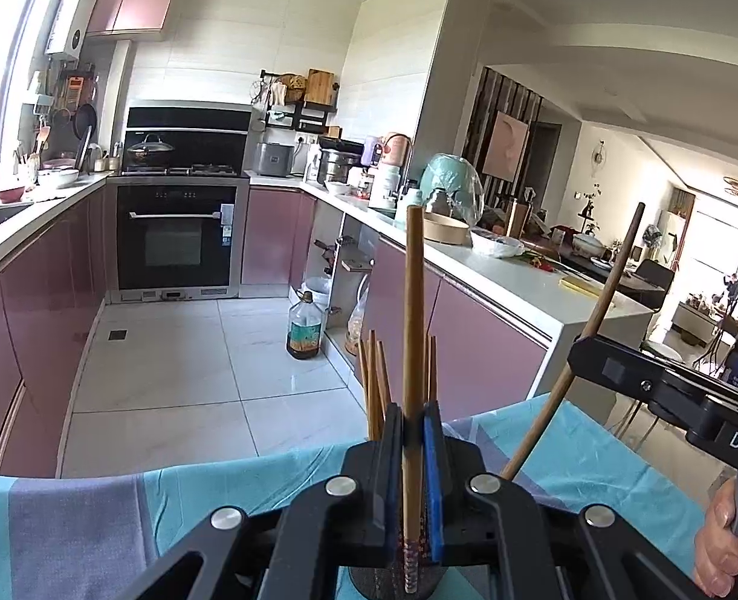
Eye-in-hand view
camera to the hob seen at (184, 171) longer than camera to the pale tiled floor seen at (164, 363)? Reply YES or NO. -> YES
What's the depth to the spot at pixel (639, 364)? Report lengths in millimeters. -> 145 mm
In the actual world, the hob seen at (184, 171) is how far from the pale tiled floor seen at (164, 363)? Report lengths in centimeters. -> 114.7 cm
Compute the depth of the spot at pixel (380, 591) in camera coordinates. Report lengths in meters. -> 0.186 m
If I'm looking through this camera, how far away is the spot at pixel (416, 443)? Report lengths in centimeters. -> 11.0 cm
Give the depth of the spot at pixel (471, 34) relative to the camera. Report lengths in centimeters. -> 155.4 cm
